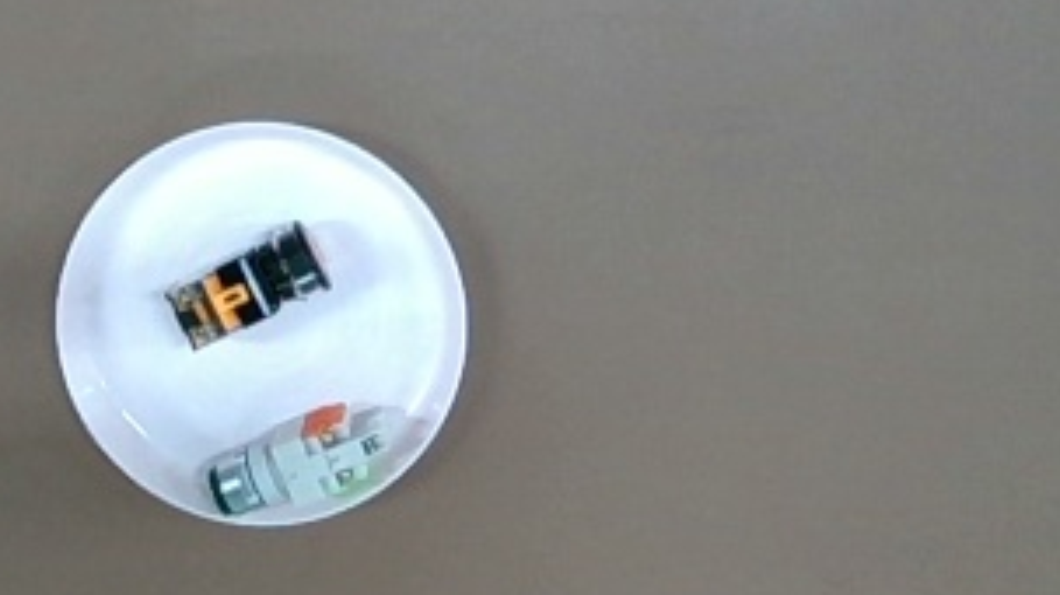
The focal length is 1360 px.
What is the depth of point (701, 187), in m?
0.612
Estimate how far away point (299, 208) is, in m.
0.613
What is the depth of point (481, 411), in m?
0.625
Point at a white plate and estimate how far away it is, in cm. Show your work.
Position in the image: (166, 404)
Edges: (57, 323), (467, 323)
Size in the image = 467 - 57 = 410 px
Actual size ≈ 18.4 cm
Distance = focal length · actual size / size in the image = 1360 · 18.4 / 410 = 61.0 cm
